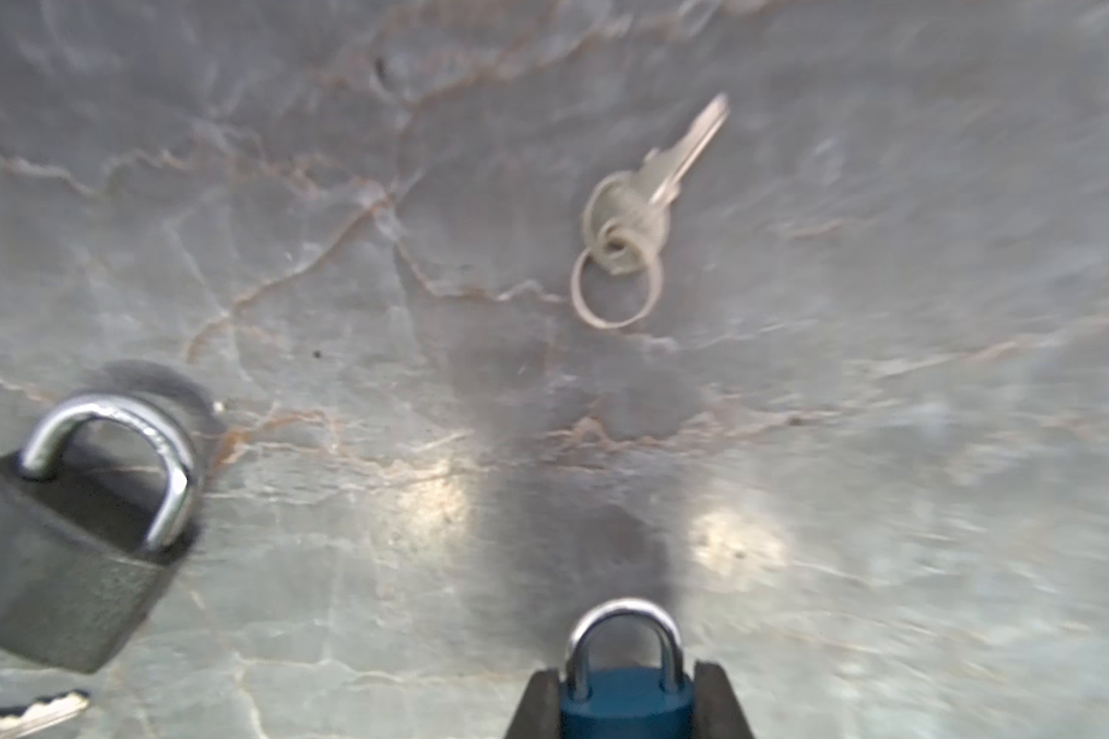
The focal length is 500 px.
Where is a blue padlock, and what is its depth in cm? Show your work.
Location: (628, 707)
Endpoints: (561, 711), (692, 711)
Span in pixels = 692 - 561 = 131 px
Physical span ≈ 2.1 cm
Distance from the camera = focal length · physical span / span in pixels = 500 · 2.1 / 131 = 8.0 cm
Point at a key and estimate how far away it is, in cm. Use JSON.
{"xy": [633, 197], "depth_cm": 9.0}
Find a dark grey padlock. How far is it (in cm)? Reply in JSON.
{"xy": [53, 560], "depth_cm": 8.7}
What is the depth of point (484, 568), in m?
0.106
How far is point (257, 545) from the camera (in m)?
0.101
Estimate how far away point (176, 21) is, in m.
0.079
